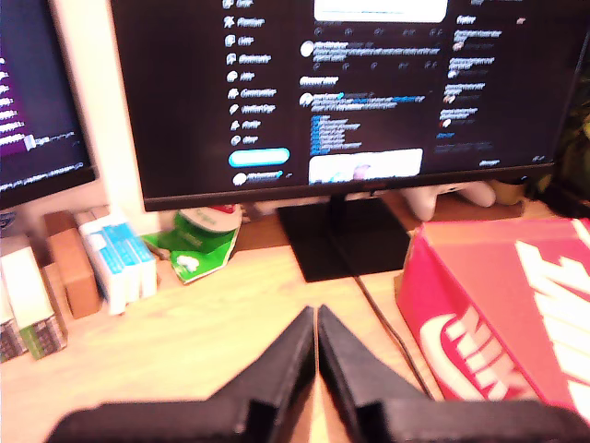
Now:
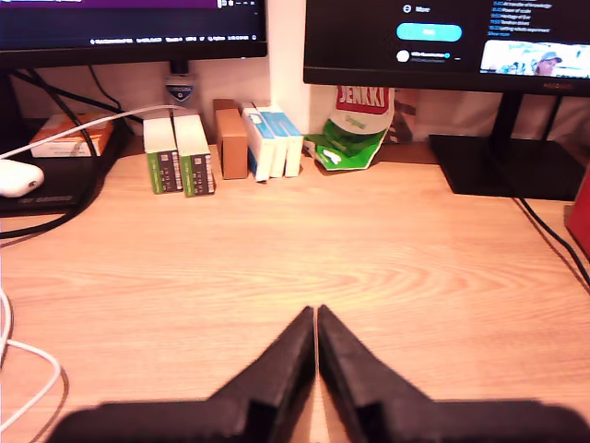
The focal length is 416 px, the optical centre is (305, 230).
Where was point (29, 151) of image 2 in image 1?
out of view
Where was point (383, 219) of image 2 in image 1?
[249, 336]
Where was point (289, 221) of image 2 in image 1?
[157, 367]
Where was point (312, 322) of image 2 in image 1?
on the gripper
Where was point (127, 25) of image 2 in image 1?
out of view
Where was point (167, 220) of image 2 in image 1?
[19, 403]
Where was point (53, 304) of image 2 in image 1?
out of view
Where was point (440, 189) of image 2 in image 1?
[294, 280]
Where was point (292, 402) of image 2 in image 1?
on the gripper
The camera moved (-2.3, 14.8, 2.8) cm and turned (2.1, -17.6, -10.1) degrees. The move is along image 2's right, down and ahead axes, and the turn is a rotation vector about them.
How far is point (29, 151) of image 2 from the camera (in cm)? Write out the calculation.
Same point in image 1: out of view, so can't triangulate
Depth ≈ 49.0 cm
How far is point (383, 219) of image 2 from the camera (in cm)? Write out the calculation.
Same point in image 1: (249, 336)
Lens distortion: small
Corrected for the turn = (249, 336) rotated by (-2.1, 17.6, 10.1) degrees = (358, 352)
Parallax in y = 352 - 219 = 133 px
Pixels from centre = 352 - 230 = 122 px
Depth = (focal length * move down - pixels from centre * move ahead) / parallax = (416 * 14.8 - 122 * 2.8) / 133 = (6156.8 - 341.6) / 133 = 5815.2 / 133 = 43.7 cm
